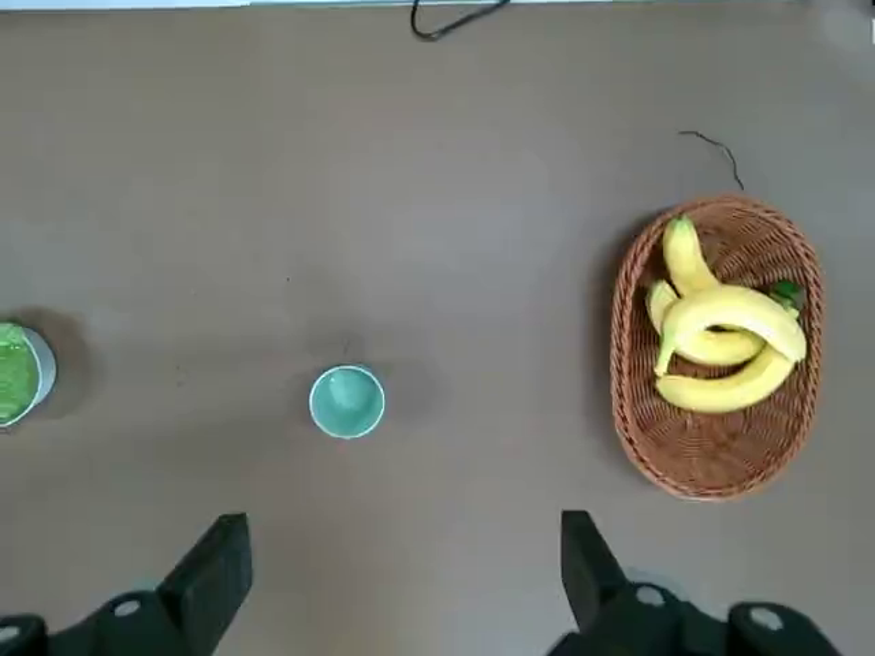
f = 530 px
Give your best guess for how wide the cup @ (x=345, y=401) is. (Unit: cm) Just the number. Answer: 8.2
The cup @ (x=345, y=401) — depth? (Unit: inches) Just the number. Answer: 23.5
